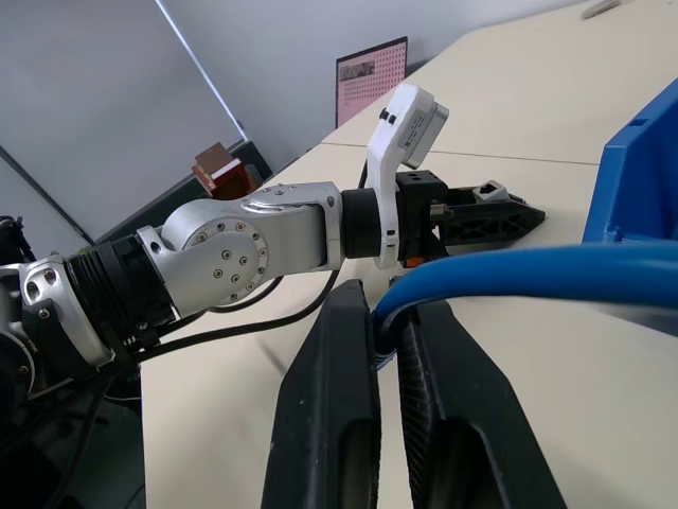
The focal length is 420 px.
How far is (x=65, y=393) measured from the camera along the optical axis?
0.858 ft

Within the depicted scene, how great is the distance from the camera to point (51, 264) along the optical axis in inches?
8.81

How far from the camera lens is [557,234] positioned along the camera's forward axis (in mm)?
277

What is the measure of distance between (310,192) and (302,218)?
0.022 metres

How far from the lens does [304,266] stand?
0.916 feet

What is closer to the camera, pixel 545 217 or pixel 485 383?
pixel 485 383

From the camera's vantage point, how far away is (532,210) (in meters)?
0.280

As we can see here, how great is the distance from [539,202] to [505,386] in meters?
0.286

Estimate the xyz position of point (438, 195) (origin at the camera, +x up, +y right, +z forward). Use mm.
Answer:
(38, 66, 268)

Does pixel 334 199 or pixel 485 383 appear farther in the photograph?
pixel 334 199

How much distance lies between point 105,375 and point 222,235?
0.351 ft

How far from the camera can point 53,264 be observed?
0.224m

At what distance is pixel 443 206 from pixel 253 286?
130mm

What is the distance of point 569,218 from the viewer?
11.15 inches

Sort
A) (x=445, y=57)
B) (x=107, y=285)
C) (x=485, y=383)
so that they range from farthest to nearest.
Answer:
(x=445, y=57) > (x=107, y=285) > (x=485, y=383)

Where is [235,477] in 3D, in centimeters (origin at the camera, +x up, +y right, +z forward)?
(-13.7, -6.1, 25.7)

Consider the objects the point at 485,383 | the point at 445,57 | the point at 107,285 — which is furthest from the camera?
the point at 445,57

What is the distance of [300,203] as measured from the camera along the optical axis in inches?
10.43

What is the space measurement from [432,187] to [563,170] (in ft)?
0.453

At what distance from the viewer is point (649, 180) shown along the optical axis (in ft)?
0.607

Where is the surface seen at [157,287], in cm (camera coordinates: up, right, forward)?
(-1.9, -10.0, 23.6)

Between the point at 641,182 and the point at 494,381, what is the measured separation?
169 mm

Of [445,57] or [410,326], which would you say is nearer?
[410,326]
